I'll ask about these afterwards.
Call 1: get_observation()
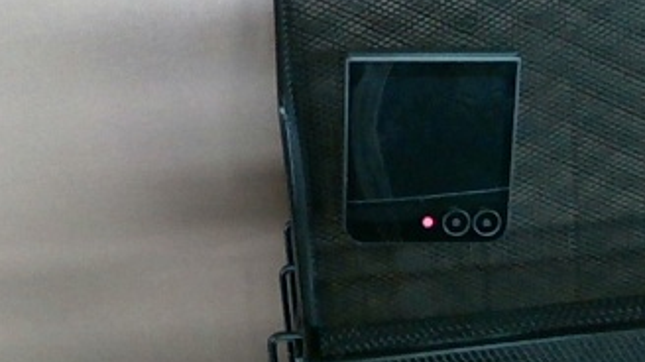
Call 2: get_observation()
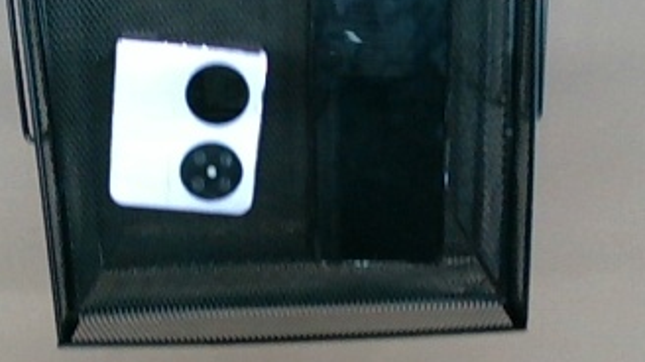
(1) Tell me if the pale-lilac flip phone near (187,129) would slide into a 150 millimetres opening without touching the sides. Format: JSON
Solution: {"value": true}
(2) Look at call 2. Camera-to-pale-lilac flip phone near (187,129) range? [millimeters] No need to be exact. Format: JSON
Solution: {"value_mm": 382}
